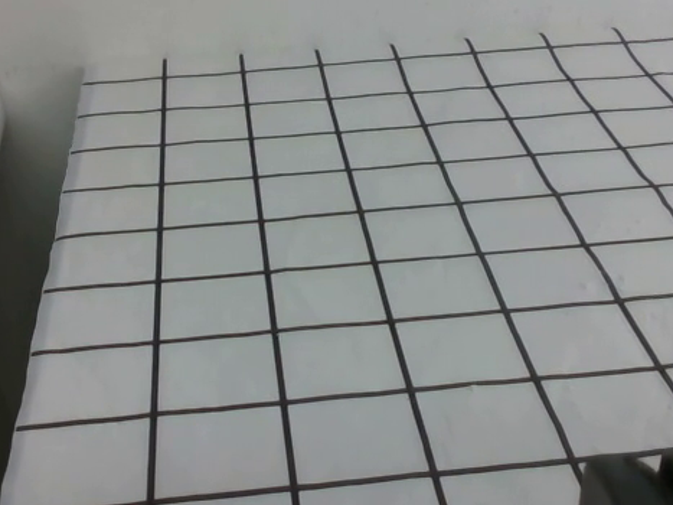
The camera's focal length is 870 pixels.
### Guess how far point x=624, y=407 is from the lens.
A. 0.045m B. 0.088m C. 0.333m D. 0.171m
C

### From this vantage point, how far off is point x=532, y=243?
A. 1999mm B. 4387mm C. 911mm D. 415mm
D

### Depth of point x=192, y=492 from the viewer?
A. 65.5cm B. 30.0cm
B

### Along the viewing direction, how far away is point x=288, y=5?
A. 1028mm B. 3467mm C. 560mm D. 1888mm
C

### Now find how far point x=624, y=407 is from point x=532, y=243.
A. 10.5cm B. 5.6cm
A

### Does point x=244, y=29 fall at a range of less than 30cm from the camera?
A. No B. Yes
A

